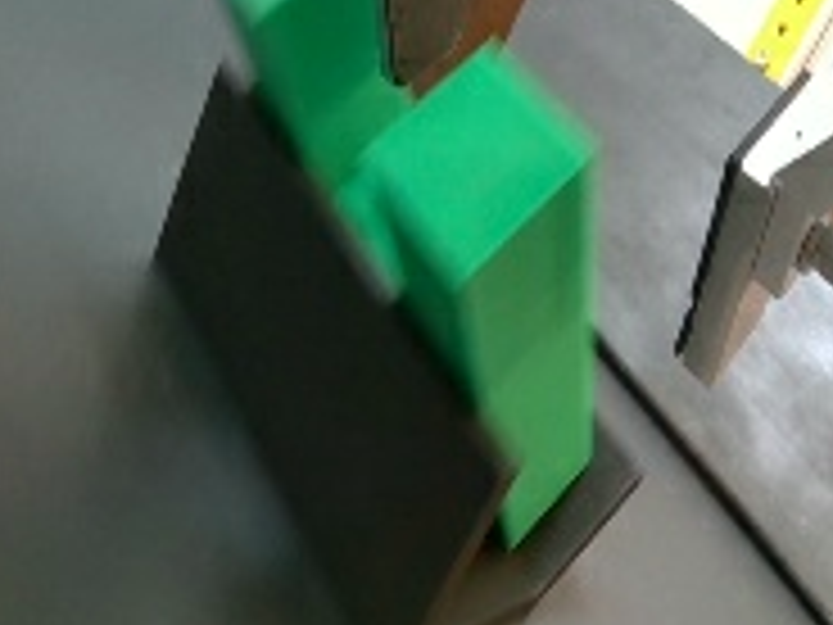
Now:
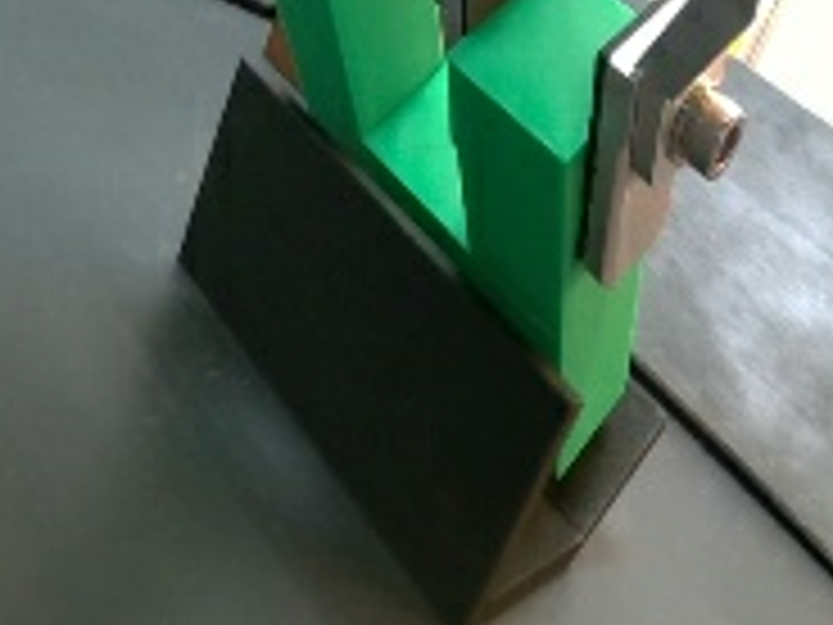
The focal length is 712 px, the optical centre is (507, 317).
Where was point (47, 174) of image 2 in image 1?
[30, 160]
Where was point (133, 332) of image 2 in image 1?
[89, 334]
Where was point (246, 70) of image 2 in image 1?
[223, 78]
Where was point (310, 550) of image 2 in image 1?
[236, 581]
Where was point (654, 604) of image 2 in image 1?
out of view
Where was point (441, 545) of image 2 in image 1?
[374, 591]
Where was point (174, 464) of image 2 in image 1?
[104, 479]
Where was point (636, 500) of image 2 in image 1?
[618, 545]
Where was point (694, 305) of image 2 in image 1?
hidden
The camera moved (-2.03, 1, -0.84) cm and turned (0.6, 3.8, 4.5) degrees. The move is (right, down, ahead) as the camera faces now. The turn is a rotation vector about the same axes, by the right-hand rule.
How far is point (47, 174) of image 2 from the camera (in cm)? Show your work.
Same point in image 1: (30, 160)
Lens distortion: small, but non-square pixels can throw off triangulation
Depth by eye ≈ 19.6 cm
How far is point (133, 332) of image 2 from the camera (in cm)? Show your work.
Same point in image 1: (89, 334)
Lens distortion: small
Corrected for the turn = (89, 334) rotated by (-0.6, -3.8, -4.5) degrees = (26, 378)
Disparity in x = 26 − 133 = -107 px
Pixels from centre = 26 − 507 = -481 px
Depth = (focal length × move right − pixels from centre × move ahead) ÷ disparity = (712 × (-2.03) − (-481) × (-0.84)) ÷ (-107) = (-1445.36 − 404.04) ÷ (-107) = -1849.4 ÷ (-107) = 17.3 cm
